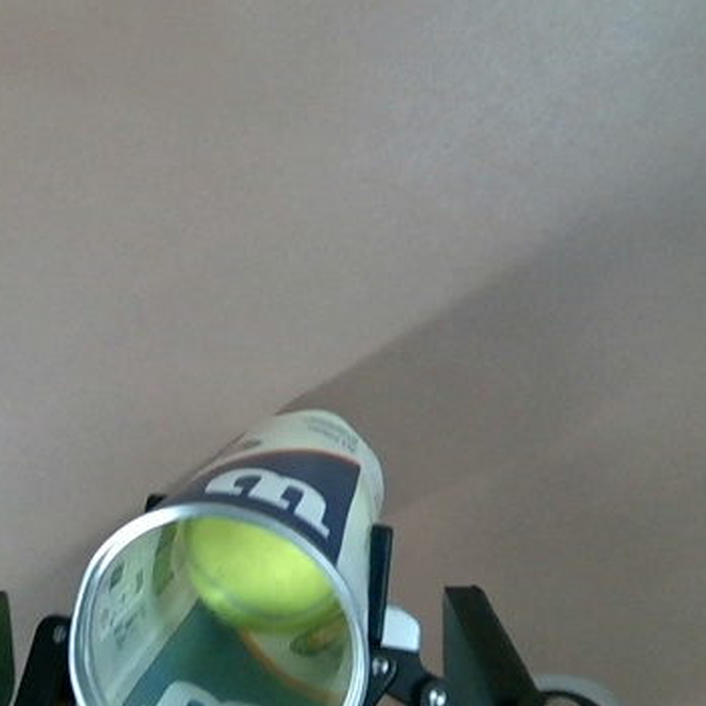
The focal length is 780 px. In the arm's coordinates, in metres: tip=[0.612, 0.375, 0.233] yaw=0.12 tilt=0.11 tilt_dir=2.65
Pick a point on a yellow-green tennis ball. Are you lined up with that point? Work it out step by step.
Yellow-green tennis ball: pixel (260, 566)
Where the gripper would land: (250, 546)
Offset right in the picture ≈ 0.002 m
Offset up in the picture ≈ -0.005 m
Picture right, in the arm's axes = (cos(yaw), sin(yaw)) = (cos(0.12), sin(0.12)) = (0.993, 0.120)
Picture up, in the arm's axes = (-sin(yaw), cos(yaw)) = (-0.120, 0.993)
Move = offset right * picture right + offset up * picture up = 0.002 * (0.993, 0.120) + (-0.005) * (-0.120, 0.993) = (0.003, -0.005) m
New position = tip + move = (0.612, 0.375) + (0.003, -0.005) = (0.615, 0.370) m
Length of the move = sqrt(0.003^2 + (-0.005)^2) = 0.006 m
Lined up (within 0.02 m)? 0.006 < 0.02, so yes
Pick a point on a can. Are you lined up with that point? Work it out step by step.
Can: pixel (222, 652)
Where the gripper would land: (250, 546)
Offset right in the picture ≈ -0.007 m
Offset up in the picture ≈ -0.025 m
Picture right, in the arm's axes = (cos(yaw), sin(yaw)) = (cos(0.12), sin(0.12)) = (0.993, 0.120)
Picture up, in the arm's axes = (-sin(yaw), cos(yaw)) = (-0.120, 0.993)
Move = offset right * picture right + offset up * picture up = -0.007 * (0.993, 0.120) + (-0.025) * (-0.120, 0.993) = (-0.004, -0.026) m
New position = tip + move = (0.612, 0.375) + (-0.004, -0.026) = (0.608, 0.349) m
Length of the move = sqrt((-0.004)^2 + (-0.026)^2) = 0.026 m
Lined up (within 0.02 m)? 0.026 >= 0.02, so no
